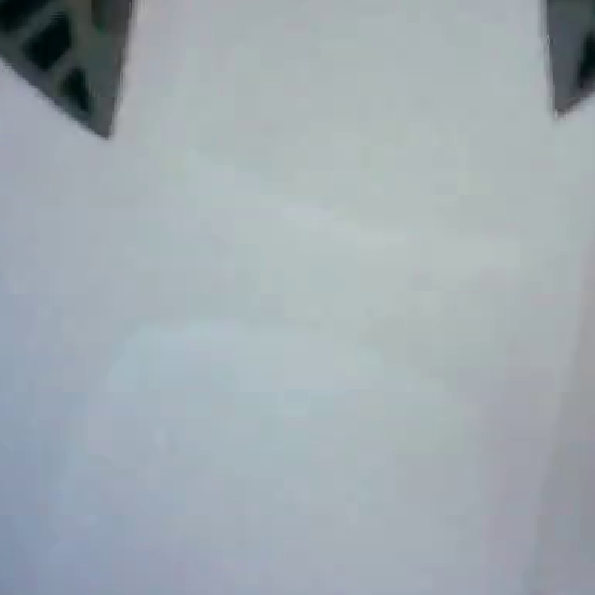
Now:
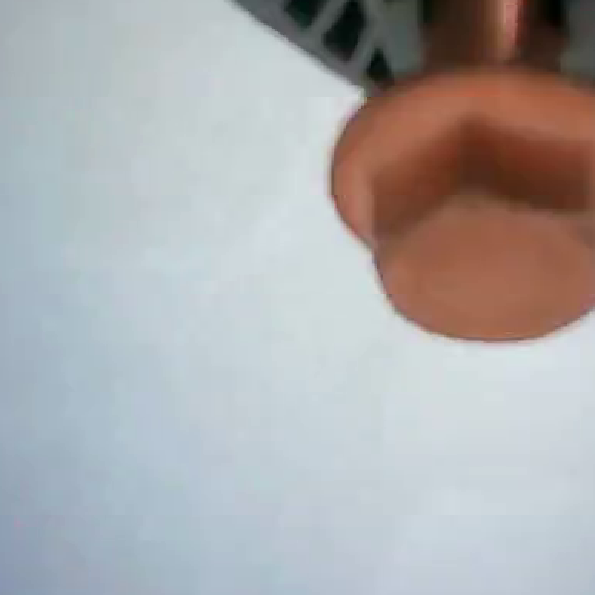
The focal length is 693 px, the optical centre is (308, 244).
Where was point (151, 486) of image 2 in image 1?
[388, 395]
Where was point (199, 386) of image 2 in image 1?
[459, 296]
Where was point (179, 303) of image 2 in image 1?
[458, 207]
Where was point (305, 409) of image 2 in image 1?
[559, 341]
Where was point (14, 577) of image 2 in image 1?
[223, 473]
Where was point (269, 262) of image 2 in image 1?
[551, 183]
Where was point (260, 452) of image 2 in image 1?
[506, 380]
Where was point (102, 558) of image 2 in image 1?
[319, 470]
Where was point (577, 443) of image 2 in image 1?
out of view
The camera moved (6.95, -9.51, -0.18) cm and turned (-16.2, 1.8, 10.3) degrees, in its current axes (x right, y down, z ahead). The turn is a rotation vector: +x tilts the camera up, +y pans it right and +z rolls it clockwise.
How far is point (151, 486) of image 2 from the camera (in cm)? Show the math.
In image 1: (388, 395)
Lens distortion: small
Corrected for the turn = (388, 395) rotated by (16.2, -1.8, -10.3) degrees = (372, 183)
Shift in y = 183 - 486 = -303 px
Pixels from centre = 183 - 244 = -61 px
Depth = (focal length * move down - pixels from centre * move ahead) / shift = (693 * (-9.51) - (-61) * (-0.18)) / (-303) = (-6590.43 - 10.98) / (-303) = -6601.41 / (-303) = 21.8 cm
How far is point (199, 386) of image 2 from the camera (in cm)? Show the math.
In image 1: (459, 296)
Lens distortion: small
Corrected for the turn = (459, 296) rotated by (16.2, -1.8, -10.3) degrees = (429, 72)
Shift in y = 72 - 386 = -314 px
Pixels from centre = 72 - 244 = -172 px
Depth = (focal length * move down - pixels from centre * move ahead) / shift = (693 * (-9.51) - (-172) * (-0.18)) / (-314) = (-6590.43 - 30.96) / (-314) = -6621.39 / (-314) = 21.1 cm
